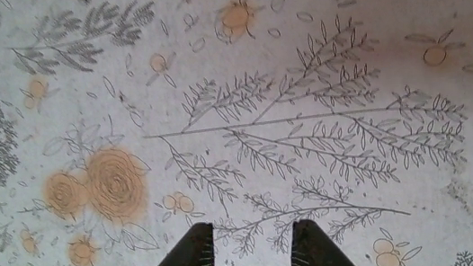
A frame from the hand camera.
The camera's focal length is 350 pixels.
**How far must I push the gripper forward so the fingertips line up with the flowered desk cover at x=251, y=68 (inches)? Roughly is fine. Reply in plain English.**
4 in along the approach axis.

